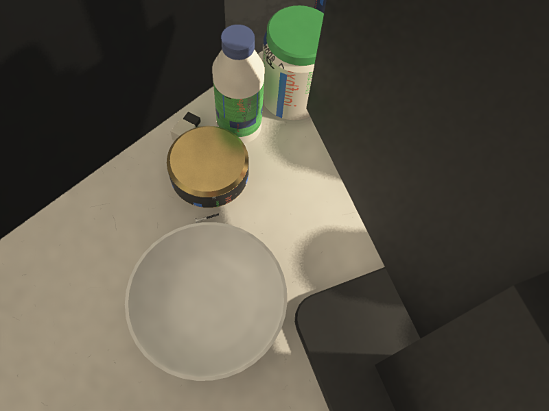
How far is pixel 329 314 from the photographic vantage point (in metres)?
0.493

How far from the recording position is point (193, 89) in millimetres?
1104

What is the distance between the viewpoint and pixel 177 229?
0.487m

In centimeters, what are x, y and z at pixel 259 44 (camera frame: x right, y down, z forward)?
(-5.0, -52.3, 165.9)

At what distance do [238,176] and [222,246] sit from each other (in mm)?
73

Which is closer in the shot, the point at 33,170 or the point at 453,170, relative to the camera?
the point at 453,170

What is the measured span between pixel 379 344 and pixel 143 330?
0.219 m

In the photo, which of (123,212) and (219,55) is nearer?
(219,55)

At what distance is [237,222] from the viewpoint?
53.9 centimetres

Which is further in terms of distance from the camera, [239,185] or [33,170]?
[33,170]

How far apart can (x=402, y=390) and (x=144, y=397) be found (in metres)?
0.228

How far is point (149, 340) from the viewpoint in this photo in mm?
462

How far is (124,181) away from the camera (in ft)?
1.810

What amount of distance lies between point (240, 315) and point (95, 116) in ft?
1.934

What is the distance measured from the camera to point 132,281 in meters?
0.465

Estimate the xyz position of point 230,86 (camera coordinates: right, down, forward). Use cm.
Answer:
(-4.1, -11.3, 48.8)

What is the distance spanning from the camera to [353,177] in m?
0.450
